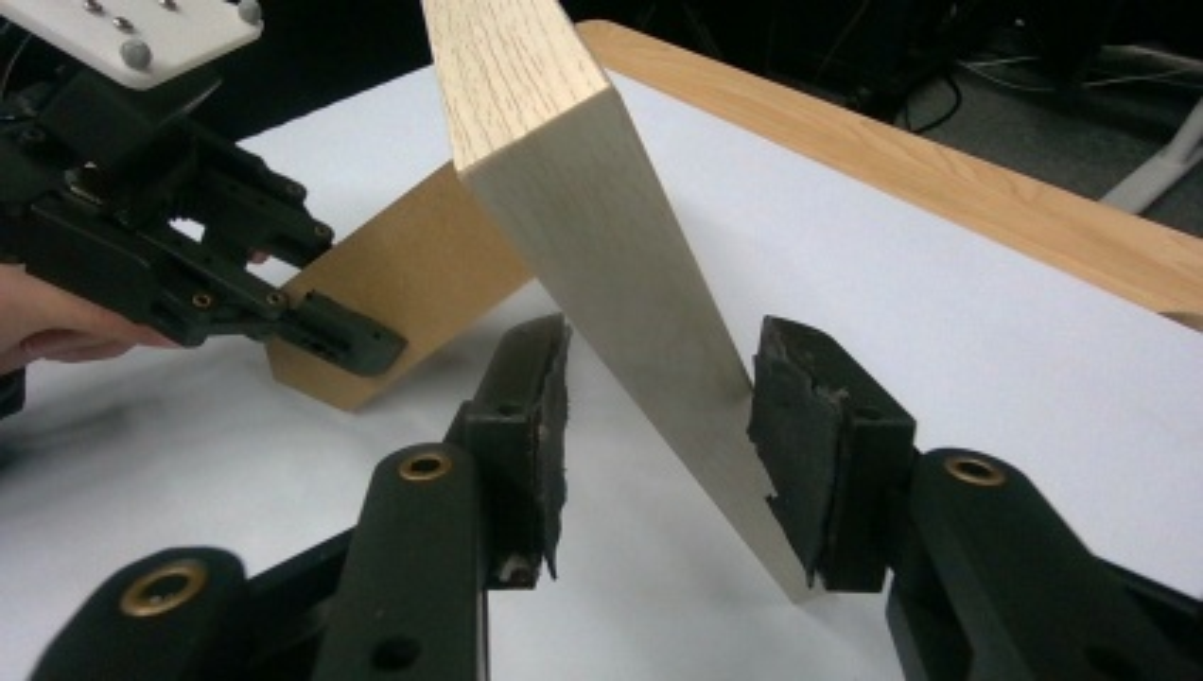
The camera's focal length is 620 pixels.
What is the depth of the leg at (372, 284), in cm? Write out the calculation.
Physical size ≈ 5.2 cm
Edge pixels: (340, 241), (426, 355)
Apparent size = √((426 − 340)² + (355 − 241)²) = 143 px
Depth = focal length × physical size ÷ apparent size = 620 × 5.2 ÷ 143 = 22.5 cm
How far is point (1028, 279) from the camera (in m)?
0.30
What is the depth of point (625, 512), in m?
0.24
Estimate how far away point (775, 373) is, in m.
0.09
